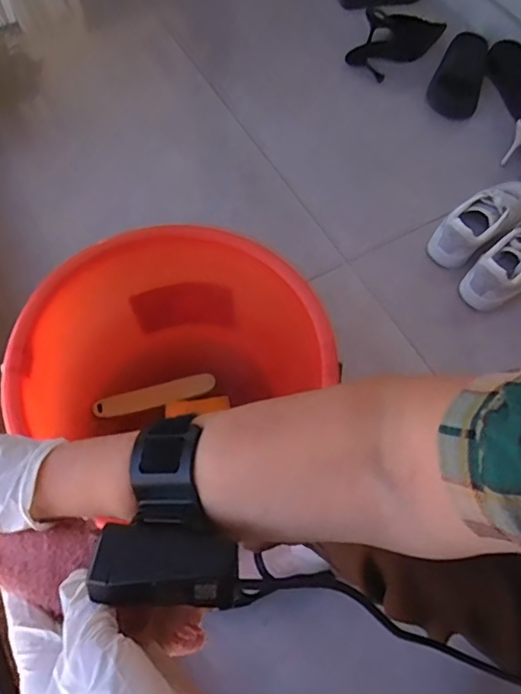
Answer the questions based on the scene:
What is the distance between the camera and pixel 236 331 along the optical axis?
29.60 inches

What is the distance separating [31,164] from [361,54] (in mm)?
727

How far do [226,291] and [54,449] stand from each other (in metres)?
0.393

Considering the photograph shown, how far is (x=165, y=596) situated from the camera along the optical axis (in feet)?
0.878

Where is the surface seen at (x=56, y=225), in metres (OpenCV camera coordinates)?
(-0.393, -0.235, 1.038)

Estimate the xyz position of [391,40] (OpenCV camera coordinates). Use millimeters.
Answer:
(284, -664, 1158)

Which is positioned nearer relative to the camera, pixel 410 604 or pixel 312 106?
pixel 410 604

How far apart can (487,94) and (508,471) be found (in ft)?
3.693

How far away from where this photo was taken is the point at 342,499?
271 mm

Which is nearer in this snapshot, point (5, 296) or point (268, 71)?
point (5, 296)

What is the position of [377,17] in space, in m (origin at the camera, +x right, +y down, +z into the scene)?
(0.250, -0.703, 1.135)

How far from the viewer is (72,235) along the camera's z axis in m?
1.039

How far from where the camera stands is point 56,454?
0.316 metres

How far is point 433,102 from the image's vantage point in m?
1.125

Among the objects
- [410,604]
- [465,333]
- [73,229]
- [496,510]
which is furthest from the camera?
[73,229]

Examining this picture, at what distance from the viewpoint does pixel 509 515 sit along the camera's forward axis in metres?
0.215

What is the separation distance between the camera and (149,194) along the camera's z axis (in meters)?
1.033

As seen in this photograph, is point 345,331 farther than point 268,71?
No

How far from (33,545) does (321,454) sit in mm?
169

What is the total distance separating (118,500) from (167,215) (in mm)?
825

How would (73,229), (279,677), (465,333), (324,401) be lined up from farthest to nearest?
1. (73,229)
2. (465,333)
3. (279,677)
4. (324,401)

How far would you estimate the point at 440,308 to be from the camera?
3.086ft

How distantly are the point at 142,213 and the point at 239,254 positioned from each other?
51.1 centimetres
